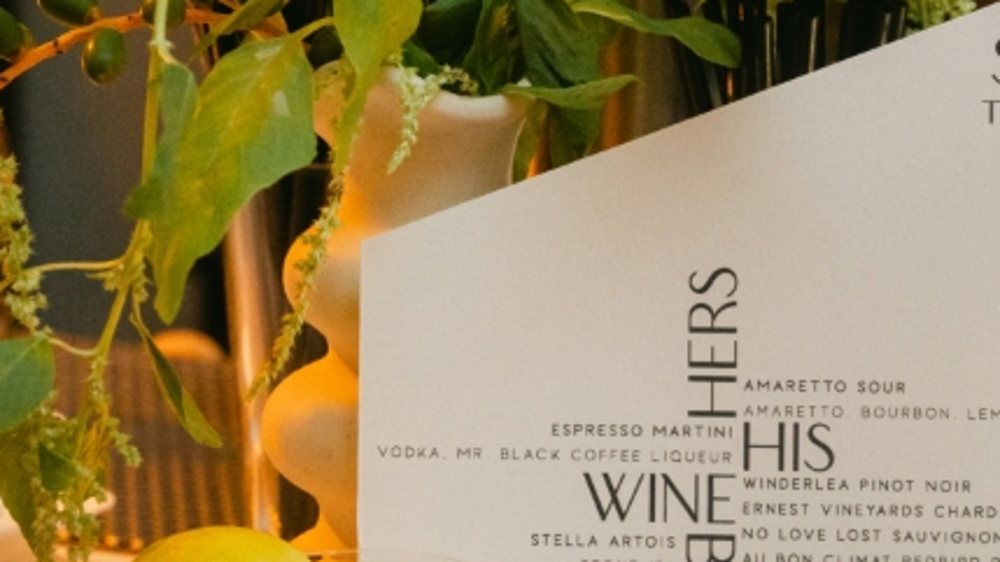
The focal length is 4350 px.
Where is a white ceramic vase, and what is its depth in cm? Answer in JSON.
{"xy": [334, 301], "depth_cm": 129.2}
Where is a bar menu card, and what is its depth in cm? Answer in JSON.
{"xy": [786, 467], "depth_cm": 126.0}
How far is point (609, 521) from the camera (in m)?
1.262
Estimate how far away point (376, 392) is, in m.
1.255
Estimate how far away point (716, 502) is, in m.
1.260
